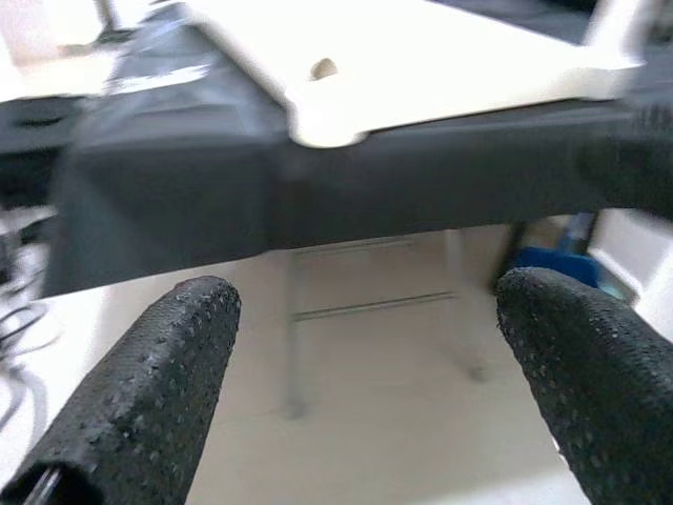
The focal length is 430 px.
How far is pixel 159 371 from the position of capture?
0.208 feet

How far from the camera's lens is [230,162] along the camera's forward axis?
39.6cm

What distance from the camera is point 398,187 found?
42.6 cm

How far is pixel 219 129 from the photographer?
0.407 meters

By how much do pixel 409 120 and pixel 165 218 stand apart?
249 mm

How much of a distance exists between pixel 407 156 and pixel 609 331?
367 millimetres

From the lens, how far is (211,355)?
8.2cm

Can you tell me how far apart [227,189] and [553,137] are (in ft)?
1.110

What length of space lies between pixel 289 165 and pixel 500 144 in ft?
0.712

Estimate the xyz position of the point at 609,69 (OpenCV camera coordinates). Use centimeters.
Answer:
(29.9, -20.1, 47.4)

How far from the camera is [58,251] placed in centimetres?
38.0

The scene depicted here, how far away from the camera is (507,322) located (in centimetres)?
9.9

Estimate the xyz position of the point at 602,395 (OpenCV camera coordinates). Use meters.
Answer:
(0.042, 0.023, 0.068)

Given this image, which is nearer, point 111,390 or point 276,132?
point 111,390

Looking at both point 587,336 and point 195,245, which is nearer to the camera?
point 587,336

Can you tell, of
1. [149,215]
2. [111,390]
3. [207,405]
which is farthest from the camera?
[149,215]

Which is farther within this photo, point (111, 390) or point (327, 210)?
point (327, 210)

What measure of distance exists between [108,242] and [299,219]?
0.573 ft

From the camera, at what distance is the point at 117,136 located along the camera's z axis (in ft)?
1.280

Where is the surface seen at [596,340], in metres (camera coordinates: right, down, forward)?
(0.042, 0.015, 0.071)

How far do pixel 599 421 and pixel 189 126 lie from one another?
416 mm

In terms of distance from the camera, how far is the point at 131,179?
1.262 feet

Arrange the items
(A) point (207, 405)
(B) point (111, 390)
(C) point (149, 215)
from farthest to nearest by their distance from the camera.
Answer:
(C) point (149, 215) → (A) point (207, 405) → (B) point (111, 390)
